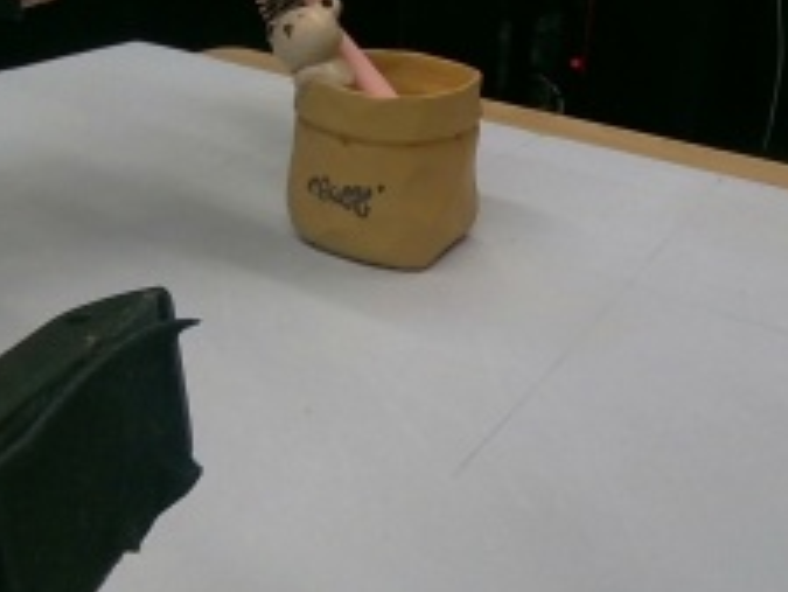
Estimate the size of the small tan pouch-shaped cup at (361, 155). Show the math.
Real size ≈ 7.4 cm
Endpoints: (295, 148), (473, 168)
Size in pixels = √((473 - 295)² + (168 - 148)²) = 179 px
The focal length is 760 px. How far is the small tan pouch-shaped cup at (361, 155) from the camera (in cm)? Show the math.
Depth = focal length × real size / size in pixels = 760 × 7.4 / 179 = 31.4 cm
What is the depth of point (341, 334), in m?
0.28
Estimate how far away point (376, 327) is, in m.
0.29
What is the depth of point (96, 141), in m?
0.45
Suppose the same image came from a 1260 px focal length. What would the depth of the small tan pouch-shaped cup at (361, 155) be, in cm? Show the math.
Depth = focal length × real size / size in pixels = 1260 × 7.4 / 179 = 52.1 cm
